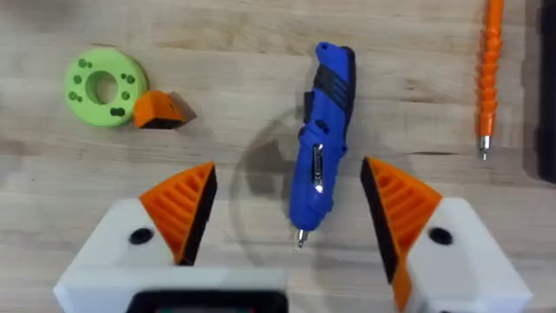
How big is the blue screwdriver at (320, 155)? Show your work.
Physical size ≈ 20.3 cm
Edge pixels: (309, 232), (337, 46)
Size in pixels = √((337 - 309)² + (232 - 46)²) = 188 px
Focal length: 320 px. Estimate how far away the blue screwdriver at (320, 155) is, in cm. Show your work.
Depth = focal length × physical size / size in pixels = 320 × 20.3 / 188 = 34.6 cm
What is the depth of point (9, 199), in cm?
38.7
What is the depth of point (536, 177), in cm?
38.0
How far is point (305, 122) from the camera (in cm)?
35.0
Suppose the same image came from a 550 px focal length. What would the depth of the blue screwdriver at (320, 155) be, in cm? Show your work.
Depth = focal length × physical size / size in pixels = 550 × 20.3 / 188 = 59.4 cm
